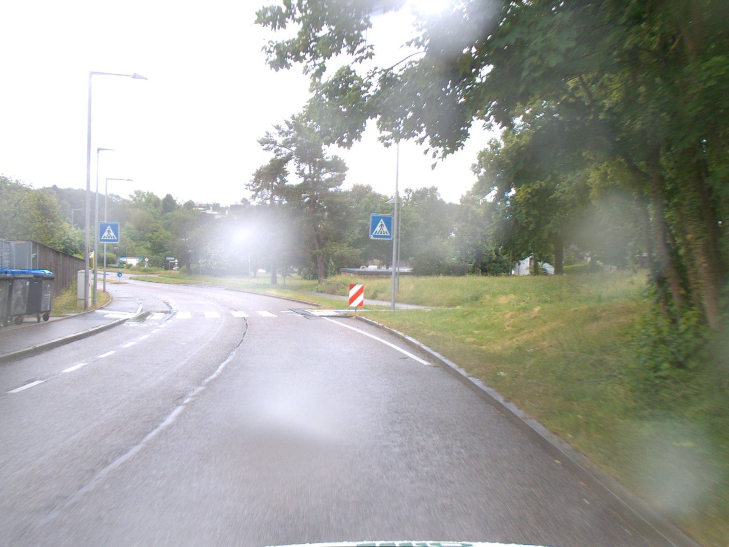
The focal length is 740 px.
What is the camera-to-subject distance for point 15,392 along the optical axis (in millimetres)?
9470

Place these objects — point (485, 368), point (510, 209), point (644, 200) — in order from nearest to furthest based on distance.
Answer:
1. point (644, 200)
2. point (485, 368)
3. point (510, 209)

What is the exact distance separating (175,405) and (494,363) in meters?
4.93

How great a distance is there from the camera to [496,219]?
48.8m

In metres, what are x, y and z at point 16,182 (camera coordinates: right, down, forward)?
(-15.82, -3.96, 33.73)

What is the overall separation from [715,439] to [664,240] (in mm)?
4477

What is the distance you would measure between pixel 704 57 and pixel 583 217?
33.0 m

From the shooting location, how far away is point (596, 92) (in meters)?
9.37

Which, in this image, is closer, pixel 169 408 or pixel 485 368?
pixel 169 408

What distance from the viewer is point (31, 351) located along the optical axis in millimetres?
13895

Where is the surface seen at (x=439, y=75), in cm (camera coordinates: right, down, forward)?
(79, -200, 779)

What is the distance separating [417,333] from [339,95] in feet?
20.6

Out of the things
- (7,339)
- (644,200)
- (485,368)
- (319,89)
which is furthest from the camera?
(7,339)

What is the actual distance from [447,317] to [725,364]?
14.9 meters

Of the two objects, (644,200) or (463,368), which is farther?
(463,368)

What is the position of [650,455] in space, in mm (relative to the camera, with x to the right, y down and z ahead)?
(2166, 1315, 5551)

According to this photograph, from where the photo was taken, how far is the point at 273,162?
65.6 meters

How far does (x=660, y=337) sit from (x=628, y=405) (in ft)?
6.52

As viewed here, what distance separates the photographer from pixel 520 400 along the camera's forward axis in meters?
8.11

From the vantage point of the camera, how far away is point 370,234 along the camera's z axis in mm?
24956

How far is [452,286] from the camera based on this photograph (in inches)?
1421

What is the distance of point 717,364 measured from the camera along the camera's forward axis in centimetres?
813

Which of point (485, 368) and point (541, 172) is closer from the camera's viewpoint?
point (541, 172)
